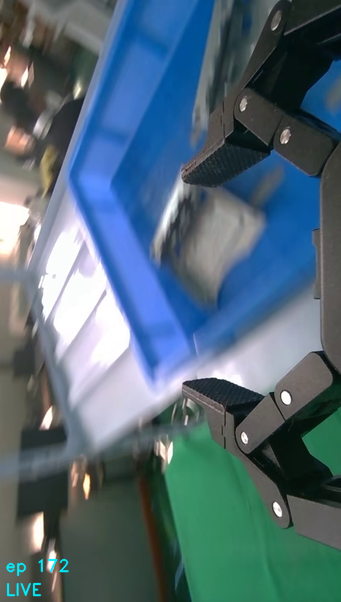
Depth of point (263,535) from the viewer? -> Point (263,535) sits 0.576 m from the camera.
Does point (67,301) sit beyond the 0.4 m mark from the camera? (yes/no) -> Yes
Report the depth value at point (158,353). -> The estimated depth of point (158,353) from the camera is 0.364 m.
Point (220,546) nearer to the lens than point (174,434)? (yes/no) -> Yes
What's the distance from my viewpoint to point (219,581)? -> Relative to the camera, point (219,581) sits at a depth of 0.640 m.
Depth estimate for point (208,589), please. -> The depth of point (208,589) is 0.661 m.
